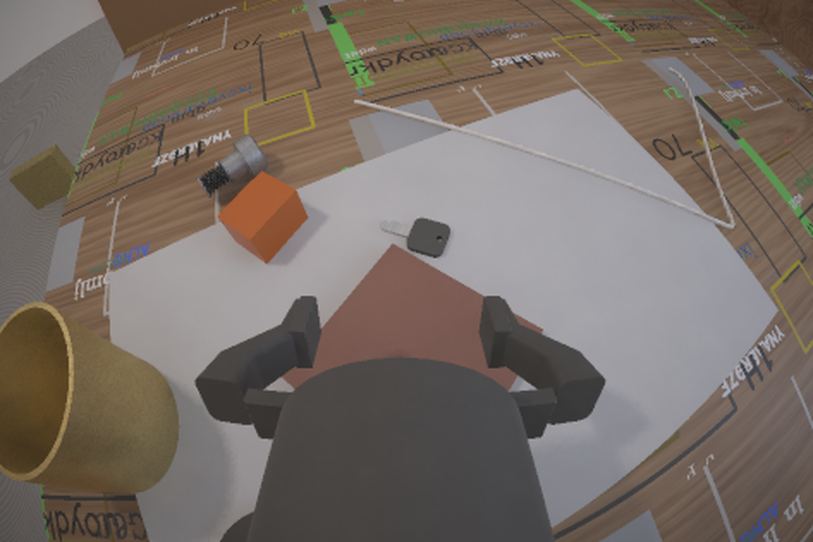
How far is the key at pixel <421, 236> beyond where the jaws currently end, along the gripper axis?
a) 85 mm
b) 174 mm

a

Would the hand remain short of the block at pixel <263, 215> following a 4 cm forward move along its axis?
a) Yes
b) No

a

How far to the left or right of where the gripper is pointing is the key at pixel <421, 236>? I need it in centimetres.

right 1.3 cm

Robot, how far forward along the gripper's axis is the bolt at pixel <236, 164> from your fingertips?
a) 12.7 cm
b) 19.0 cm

a

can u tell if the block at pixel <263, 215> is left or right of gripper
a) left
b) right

a

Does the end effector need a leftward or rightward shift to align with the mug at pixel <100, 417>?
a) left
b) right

a

